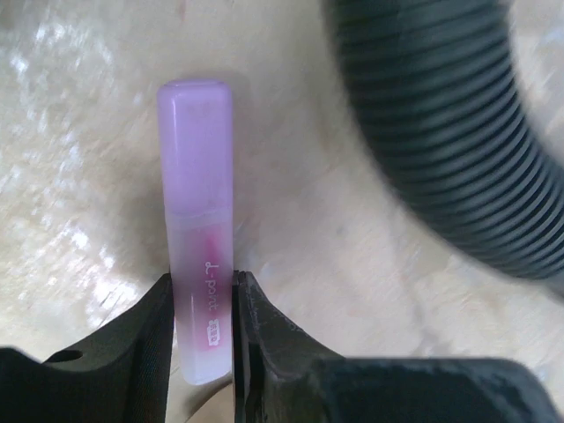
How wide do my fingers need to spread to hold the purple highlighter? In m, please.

0.021 metres

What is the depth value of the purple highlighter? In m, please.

0.108 metres

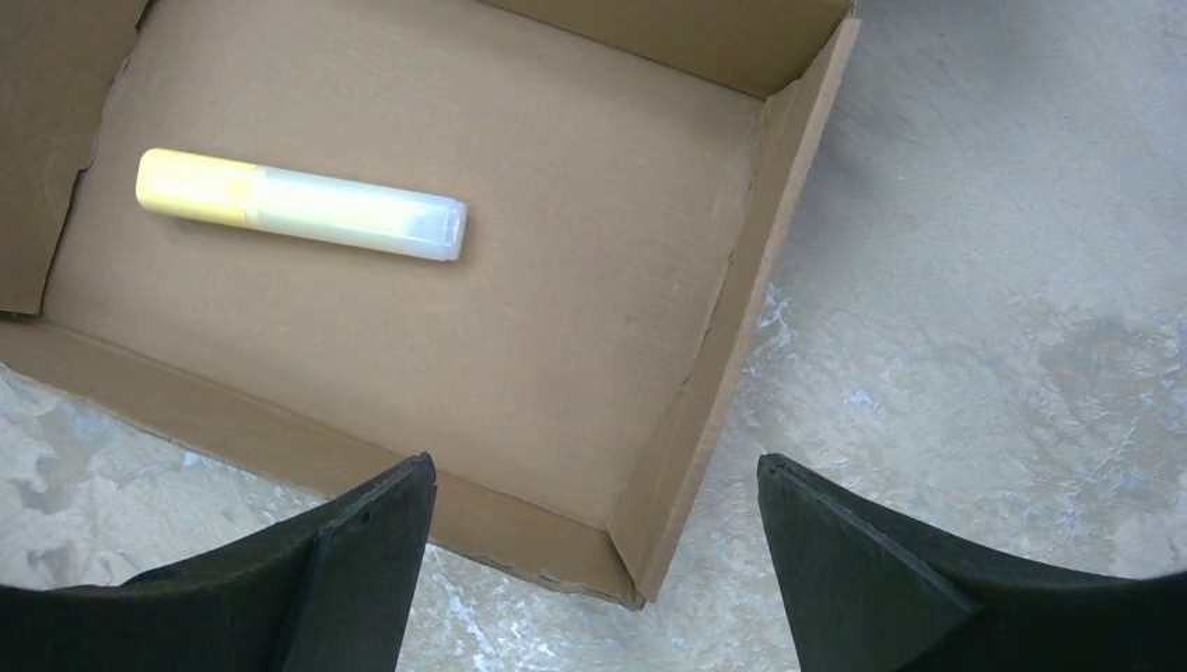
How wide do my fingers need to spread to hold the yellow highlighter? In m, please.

0.023 metres

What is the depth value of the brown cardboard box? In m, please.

0.231 metres

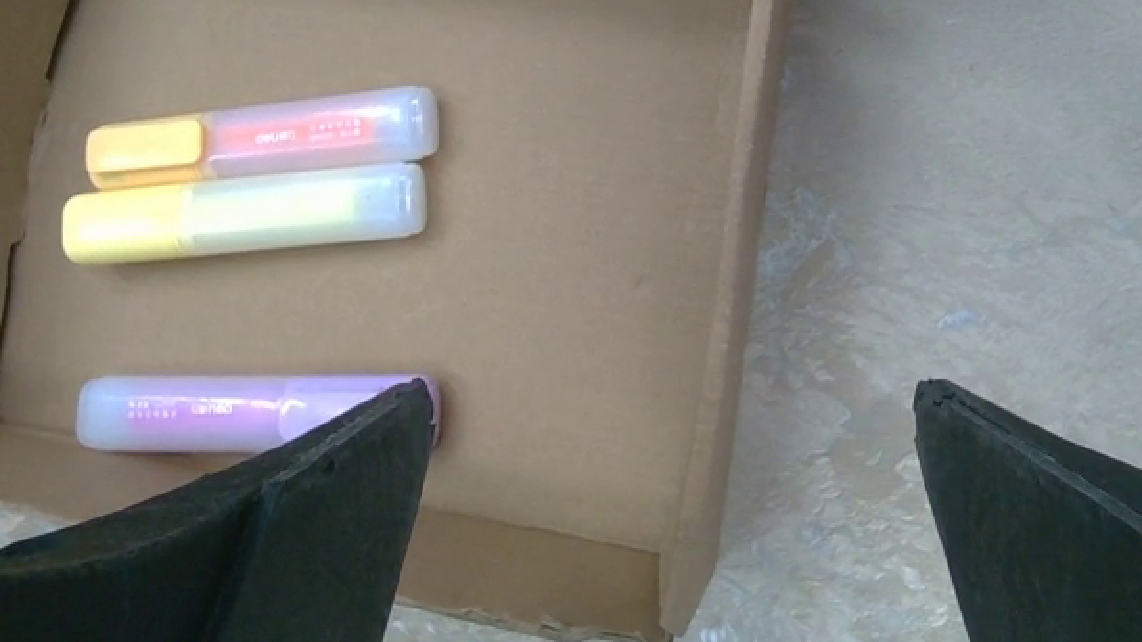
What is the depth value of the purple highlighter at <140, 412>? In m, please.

0.255 metres

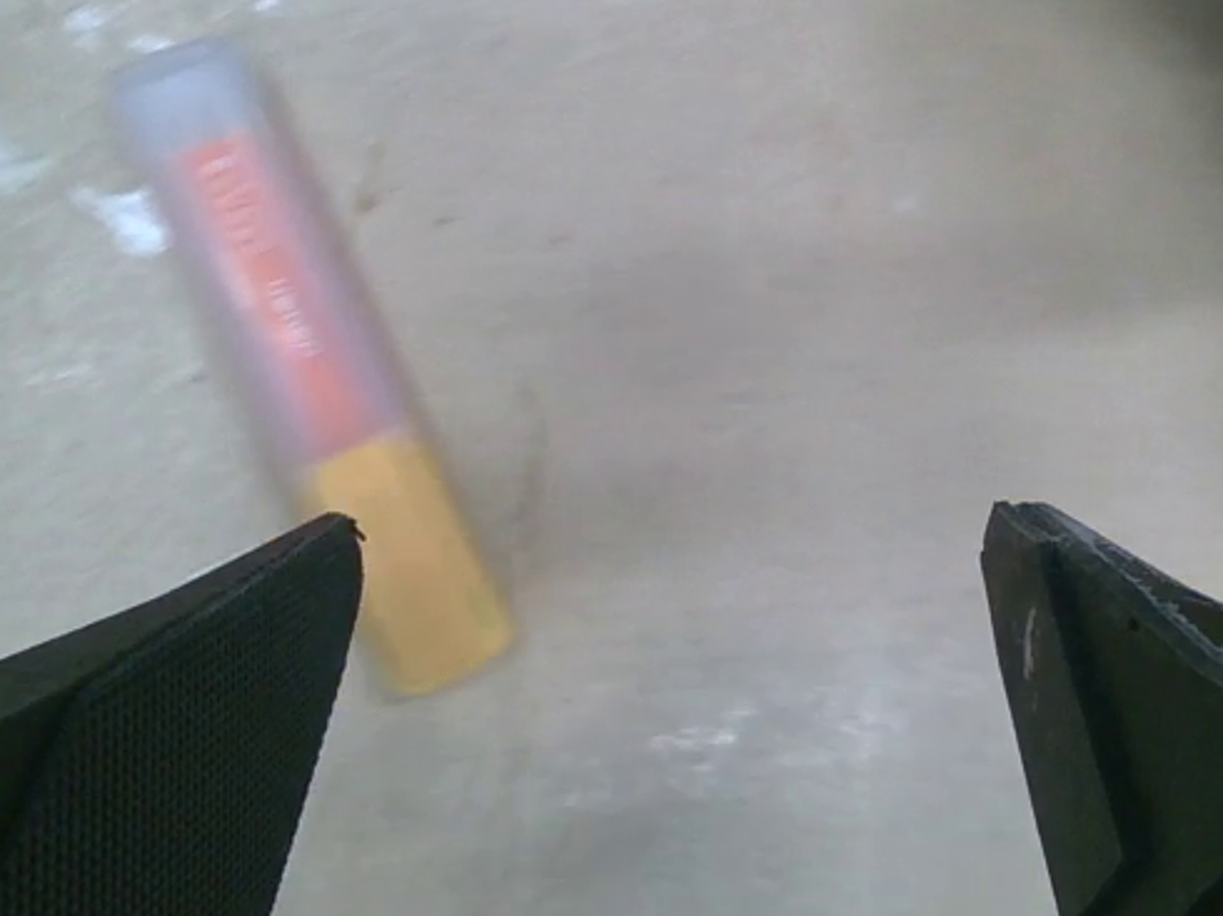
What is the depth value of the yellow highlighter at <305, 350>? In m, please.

0.182 metres

